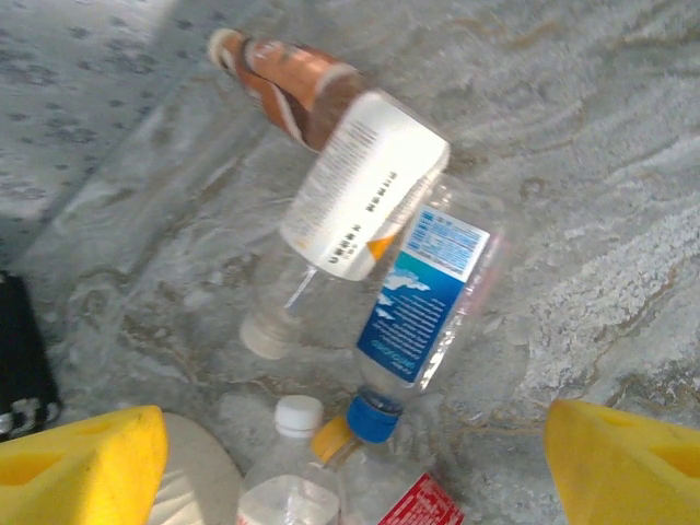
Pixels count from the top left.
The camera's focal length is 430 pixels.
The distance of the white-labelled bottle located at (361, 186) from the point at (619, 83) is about 15.3 cm.
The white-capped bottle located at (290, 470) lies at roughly 29.6 cm from the camera.
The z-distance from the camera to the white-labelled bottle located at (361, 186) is 23.7 cm.
